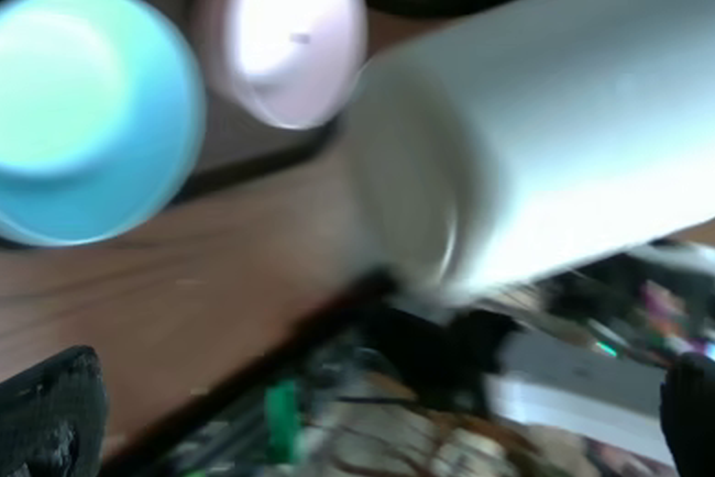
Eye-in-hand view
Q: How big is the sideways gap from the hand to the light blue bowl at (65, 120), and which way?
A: Left by 7 inches.
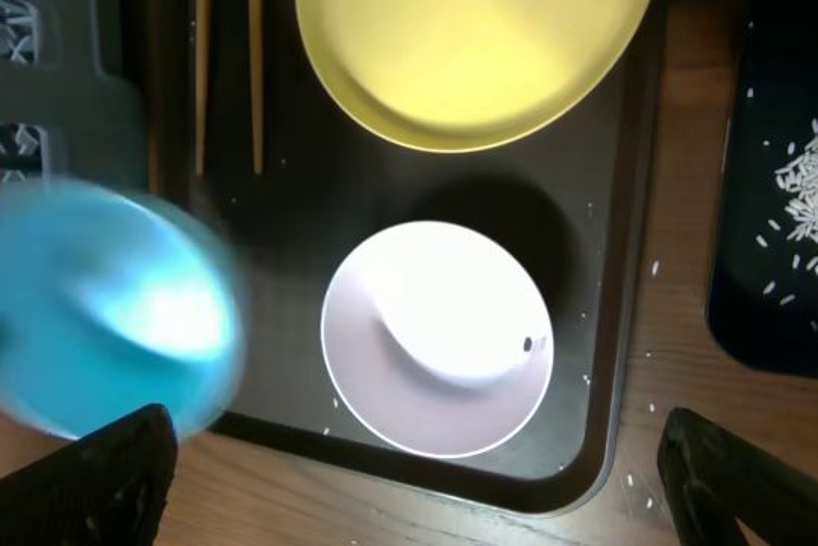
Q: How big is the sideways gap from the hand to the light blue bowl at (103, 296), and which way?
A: Left by 6 inches.
